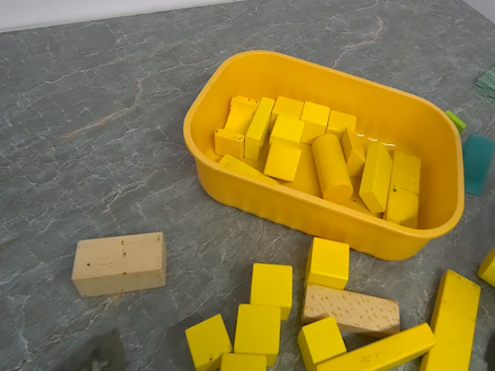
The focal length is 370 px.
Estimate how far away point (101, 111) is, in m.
0.400
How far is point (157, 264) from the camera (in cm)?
27.3
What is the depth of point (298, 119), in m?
0.389
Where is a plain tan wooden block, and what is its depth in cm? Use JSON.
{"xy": [118, 264], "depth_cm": 26.8}
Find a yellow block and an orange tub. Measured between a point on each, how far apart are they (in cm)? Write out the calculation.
Yellow block: at (446, 363), depth ≈ 27.0 cm
Orange tub: at (398, 119), depth ≈ 40.3 cm
Difference in the image plane ≈ 17.4 cm
Depth difference = 40.3 - 27.0 = 13.3 cm
Straight-line distance = √(difference in the image plane² + depth difference²) = √(17.4² + 13.3²) = 21.9 cm
